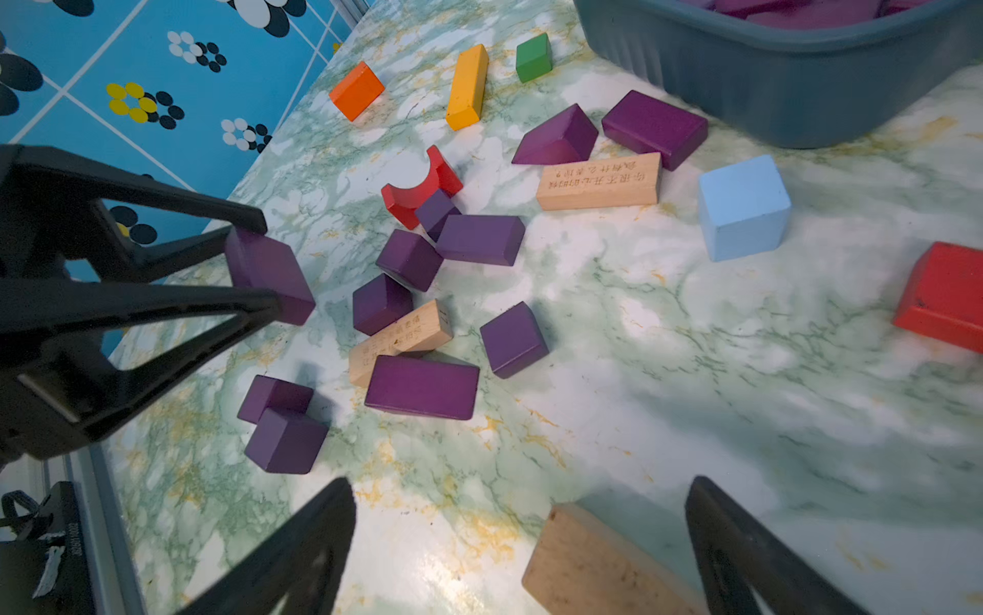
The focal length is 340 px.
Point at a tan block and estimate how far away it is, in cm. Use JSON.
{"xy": [421, 331], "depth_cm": 22.0}
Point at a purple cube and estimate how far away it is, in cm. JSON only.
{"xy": [261, 259], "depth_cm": 17.5}
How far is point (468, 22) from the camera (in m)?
0.408
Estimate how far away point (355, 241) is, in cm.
31.7
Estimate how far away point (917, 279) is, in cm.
12.9
